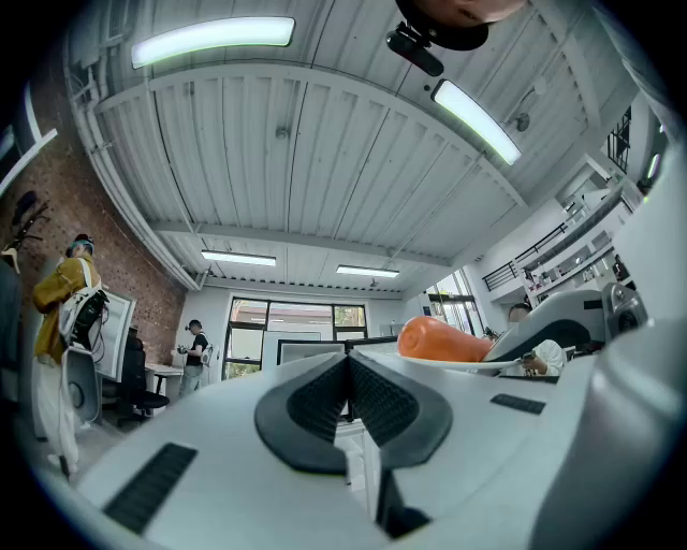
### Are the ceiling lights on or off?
On

### Tell me which of the point at <464, 321> and the point at <228, 348> sits nearer to the lens.
point at <228, 348>

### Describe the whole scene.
A fisheye view looks out over a gripper's dark, textured jaws into a bright room with a white ribbed ceiling and long lights. A rounded orange object lies on something white just beyond the jaws. People stand on the left near a brick wall, with windows at the back and shelves and railings on the right.

### Say the depth of the point at <443, 342>. Report lengths in metres. Just the number.
0.09

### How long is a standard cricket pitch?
About 20 metres (22 yards)

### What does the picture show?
A wide-angle gripper view of an orange object in a workspace with several people around.

### Find the difference in distance from the camera, the point at <262, 281> versus the point at <366, 273>. Report lengths in metres. Just the number.
0.91

### i need the depth for the point at <246, 331>
Report lengths in metres. Just the number.
3.51

